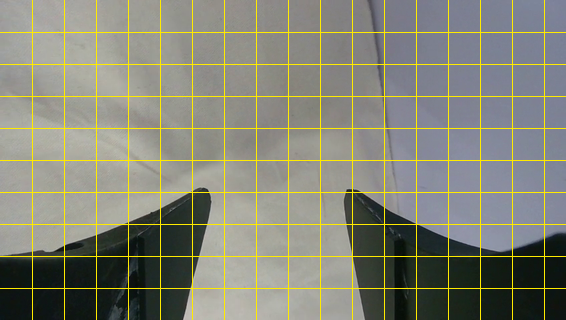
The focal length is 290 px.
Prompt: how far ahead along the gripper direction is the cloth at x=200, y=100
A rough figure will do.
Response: Approx. 0.05 metres.

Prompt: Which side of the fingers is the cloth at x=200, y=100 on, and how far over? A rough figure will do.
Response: Close to 0.04 metres left.

